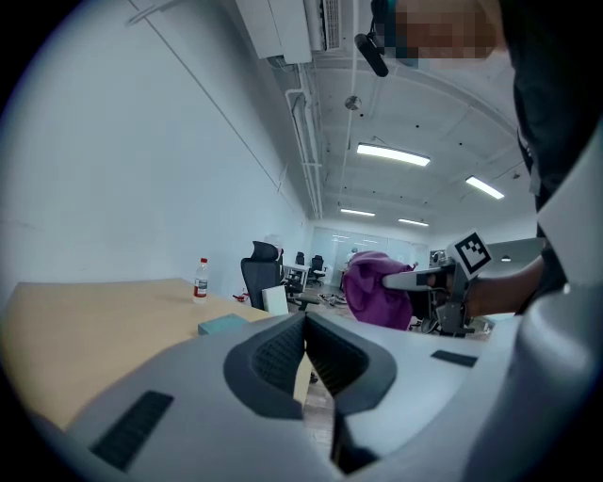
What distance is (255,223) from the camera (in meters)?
1.890

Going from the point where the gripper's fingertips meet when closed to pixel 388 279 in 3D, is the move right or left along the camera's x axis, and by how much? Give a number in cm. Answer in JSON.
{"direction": "right", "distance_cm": 13.8}

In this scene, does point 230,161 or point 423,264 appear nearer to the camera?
point 230,161

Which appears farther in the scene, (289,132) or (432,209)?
(432,209)

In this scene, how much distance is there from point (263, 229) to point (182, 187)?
136.6 centimetres

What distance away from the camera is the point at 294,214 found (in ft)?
11.546

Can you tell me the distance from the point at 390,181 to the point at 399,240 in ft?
7.501

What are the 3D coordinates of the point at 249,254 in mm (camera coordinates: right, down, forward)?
(-705, 164, 1828)

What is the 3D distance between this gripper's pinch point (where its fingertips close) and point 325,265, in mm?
5061

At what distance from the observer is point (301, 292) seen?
261.5 cm

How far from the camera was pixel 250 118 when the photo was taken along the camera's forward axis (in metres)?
1.243

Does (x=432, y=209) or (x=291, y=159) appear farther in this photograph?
(x=432, y=209)

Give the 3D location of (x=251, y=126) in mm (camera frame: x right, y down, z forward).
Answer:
(-582, -1331, 1310)

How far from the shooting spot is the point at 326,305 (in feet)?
10.412

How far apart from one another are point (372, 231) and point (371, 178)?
1.958 metres

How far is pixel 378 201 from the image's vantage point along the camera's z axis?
178.24 inches

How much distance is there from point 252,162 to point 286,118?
4.539 ft

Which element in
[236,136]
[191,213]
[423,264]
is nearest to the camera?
[191,213]

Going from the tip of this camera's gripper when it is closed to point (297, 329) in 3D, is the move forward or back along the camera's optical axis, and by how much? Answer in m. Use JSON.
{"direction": "back", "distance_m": 0.019}

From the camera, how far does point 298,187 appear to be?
3.448m

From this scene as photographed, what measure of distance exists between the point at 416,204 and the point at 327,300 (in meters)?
4.439

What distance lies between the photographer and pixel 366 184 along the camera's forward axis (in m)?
4.033

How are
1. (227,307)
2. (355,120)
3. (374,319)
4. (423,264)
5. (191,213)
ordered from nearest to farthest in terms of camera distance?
(374,319)
(227,307)
(191,213)
(355,120)
(423,264)

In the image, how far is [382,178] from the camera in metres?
3.549

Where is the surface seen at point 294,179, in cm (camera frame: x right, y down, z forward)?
(-17.2, -144.1, 307.1)

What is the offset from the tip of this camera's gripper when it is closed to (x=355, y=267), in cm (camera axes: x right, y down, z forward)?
(8.4, -1.0, 12.2)
